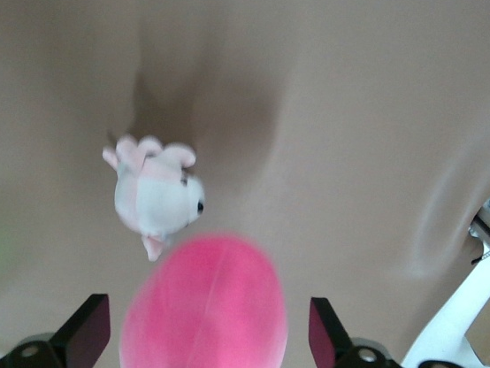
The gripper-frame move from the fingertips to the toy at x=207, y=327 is 6 millimetres to the left, 35 millimetres down and 58 millimetres forward.
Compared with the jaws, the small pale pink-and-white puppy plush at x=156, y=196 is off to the left.
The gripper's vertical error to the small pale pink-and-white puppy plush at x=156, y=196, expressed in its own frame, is 27 millimetres up.
